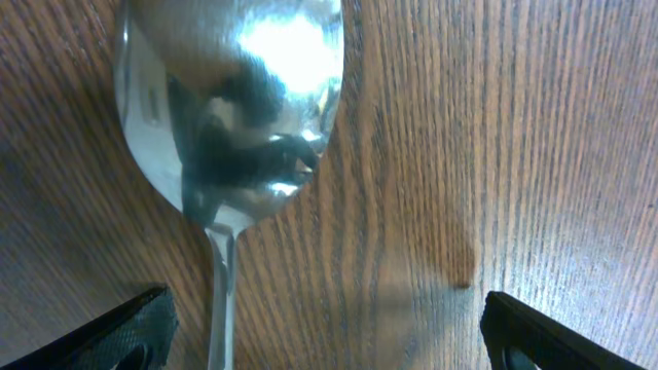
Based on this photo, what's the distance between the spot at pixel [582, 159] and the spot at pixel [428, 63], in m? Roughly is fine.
0.05
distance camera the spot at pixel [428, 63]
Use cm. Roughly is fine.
7
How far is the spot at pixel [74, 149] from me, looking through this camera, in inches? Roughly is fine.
3
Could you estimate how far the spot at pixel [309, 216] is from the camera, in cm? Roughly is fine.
9
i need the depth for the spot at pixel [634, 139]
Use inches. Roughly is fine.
3
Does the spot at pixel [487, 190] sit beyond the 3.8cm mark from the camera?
Yep
